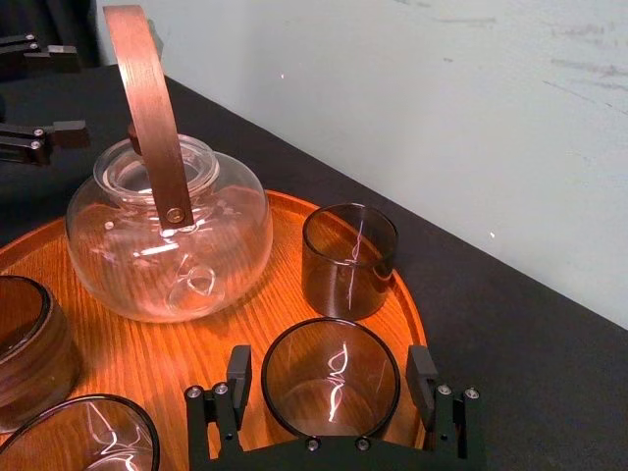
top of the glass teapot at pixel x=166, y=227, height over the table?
It reaches 7.2 inches.

